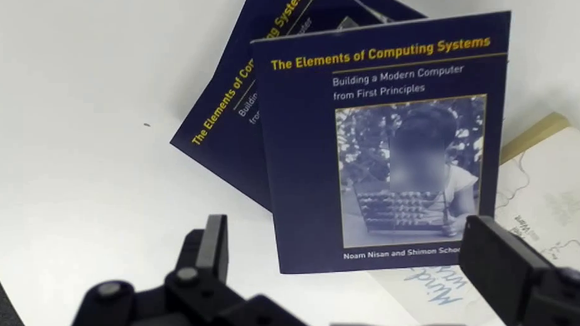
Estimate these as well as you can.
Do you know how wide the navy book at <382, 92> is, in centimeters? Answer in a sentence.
The breadth of the navy book at <382, 92> is about 19.8 cm.
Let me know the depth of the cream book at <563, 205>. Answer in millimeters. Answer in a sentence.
The cream book at <563, 205> is at a depth of 410 mm.
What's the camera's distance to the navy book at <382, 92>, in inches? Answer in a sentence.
In camera coordinates, the navy book at <382, 92> has a depth of 14.0 in.
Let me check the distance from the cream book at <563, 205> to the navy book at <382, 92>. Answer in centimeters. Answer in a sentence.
The estimated distance from the navy book at <382, 92> to the cream book at <563, 205> is 21.9 cm.
